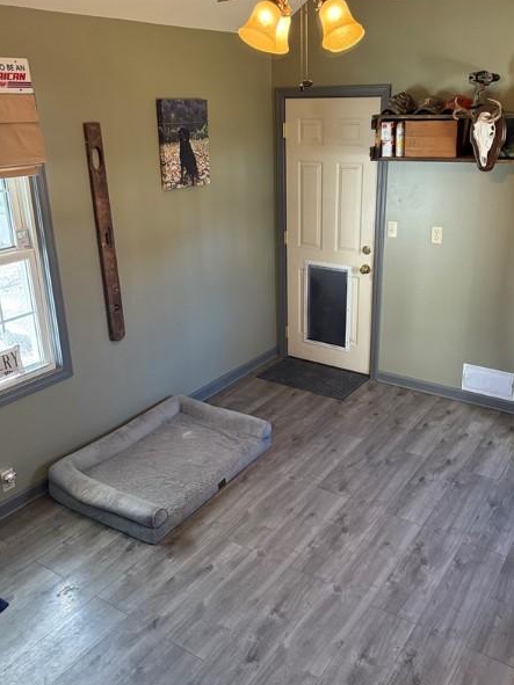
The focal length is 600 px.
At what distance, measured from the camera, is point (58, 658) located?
2432mm

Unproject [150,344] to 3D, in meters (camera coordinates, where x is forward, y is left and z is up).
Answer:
(3.88, 0.68, -0.01)

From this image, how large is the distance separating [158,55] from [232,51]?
2.41ft

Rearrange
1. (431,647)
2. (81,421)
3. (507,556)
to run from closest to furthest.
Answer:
(431,647) → (507,556) → (81,421)

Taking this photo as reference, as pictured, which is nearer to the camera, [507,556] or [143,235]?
[507,556]

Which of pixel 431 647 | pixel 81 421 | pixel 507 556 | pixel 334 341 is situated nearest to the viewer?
pixel 431 647

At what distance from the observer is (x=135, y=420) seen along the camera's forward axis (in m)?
3.78

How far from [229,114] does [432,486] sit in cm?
275

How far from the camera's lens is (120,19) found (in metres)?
3.19

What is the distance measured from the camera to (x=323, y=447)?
3789mm

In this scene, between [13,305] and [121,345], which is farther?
[121,345]

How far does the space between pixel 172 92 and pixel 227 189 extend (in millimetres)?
806

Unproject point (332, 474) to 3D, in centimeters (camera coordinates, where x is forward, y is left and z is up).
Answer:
(353, -44, -77)

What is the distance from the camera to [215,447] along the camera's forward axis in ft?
11.9

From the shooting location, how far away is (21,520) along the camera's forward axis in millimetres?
3216

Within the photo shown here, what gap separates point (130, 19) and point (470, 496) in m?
3.21

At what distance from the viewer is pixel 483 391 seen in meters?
4.15

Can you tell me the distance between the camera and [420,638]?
2.46 m

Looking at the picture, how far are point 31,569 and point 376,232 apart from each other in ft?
9.82

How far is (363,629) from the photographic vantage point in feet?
8.23

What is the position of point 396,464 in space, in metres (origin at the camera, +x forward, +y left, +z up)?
(3.60, -0.83, -0.73)

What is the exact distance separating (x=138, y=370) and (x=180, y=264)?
743 millimetres

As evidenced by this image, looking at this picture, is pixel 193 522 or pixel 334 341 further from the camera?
pixel 334 341
